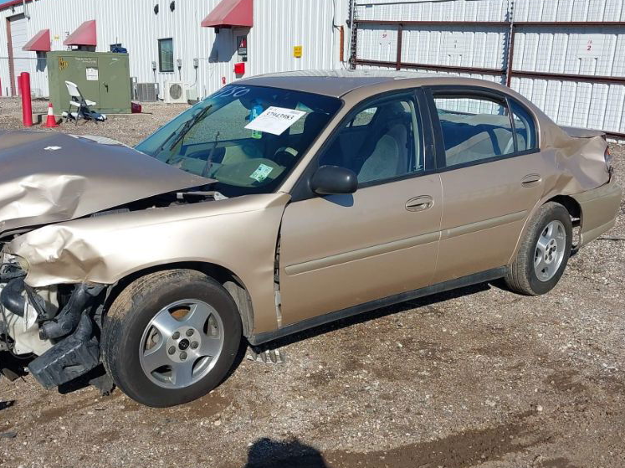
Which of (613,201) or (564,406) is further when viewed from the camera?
(613,201)

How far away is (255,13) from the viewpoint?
21.2 meters

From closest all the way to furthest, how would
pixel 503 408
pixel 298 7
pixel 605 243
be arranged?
pixel 503 408
pixel 605 243
pixel 298 7

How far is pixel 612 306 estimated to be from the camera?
18.1ft

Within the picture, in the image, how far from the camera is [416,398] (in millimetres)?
3947

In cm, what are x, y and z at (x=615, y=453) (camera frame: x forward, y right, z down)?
(351, 151, 110)

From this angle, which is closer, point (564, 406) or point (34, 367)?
point (34, 367)

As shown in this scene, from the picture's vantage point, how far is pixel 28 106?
16067 mm

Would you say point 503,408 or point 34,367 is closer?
point 34,367

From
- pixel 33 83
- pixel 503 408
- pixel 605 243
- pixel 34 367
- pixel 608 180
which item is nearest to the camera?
pixel 34 367

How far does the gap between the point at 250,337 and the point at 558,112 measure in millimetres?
12675

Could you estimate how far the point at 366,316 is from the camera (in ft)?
16.6

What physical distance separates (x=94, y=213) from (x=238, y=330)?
3.29 ft

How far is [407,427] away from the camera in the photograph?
12.0 feet

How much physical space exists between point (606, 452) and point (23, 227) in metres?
3.09

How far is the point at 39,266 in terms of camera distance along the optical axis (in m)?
3.23

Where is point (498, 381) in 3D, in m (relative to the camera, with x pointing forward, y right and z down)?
(4.22, 1.12, 0.89)

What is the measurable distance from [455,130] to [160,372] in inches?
102

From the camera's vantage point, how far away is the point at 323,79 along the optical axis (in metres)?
4.68

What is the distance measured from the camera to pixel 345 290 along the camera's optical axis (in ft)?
13.6

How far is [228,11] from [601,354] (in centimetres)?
1874

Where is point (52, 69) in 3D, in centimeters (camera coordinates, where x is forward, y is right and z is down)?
(1782, -678, -430)

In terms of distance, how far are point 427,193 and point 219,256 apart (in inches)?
59.3
